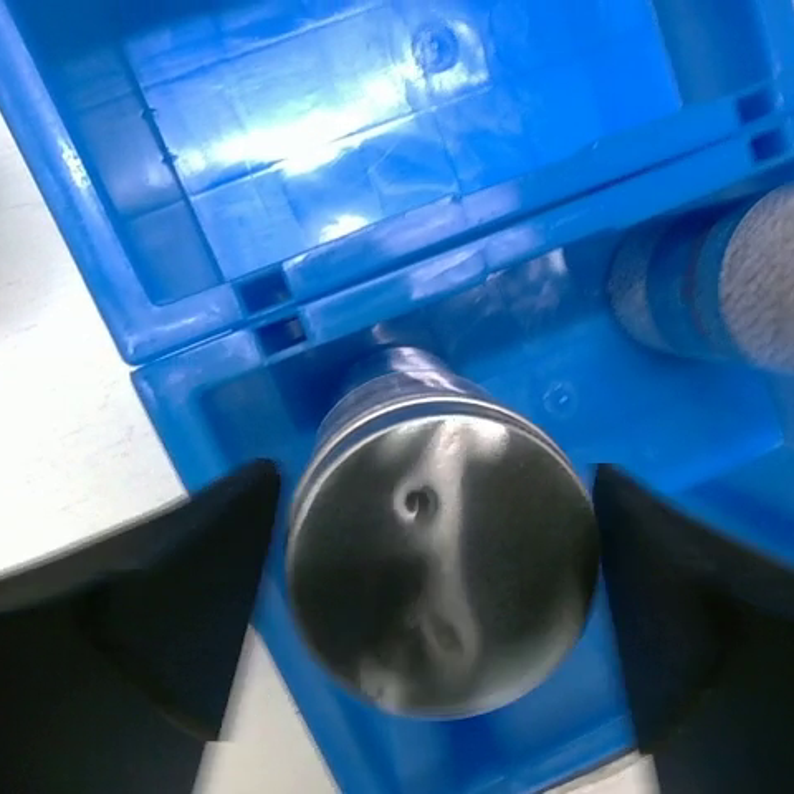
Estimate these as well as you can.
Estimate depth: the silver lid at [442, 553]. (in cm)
Close to 11 centimeters.
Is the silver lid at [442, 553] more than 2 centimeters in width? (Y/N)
Y.
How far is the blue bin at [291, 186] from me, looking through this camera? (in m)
The blue bin at [291, 186] sits about 0.25 meters away.
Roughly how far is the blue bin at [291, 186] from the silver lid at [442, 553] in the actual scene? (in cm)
That's roughly 19 centimeters.
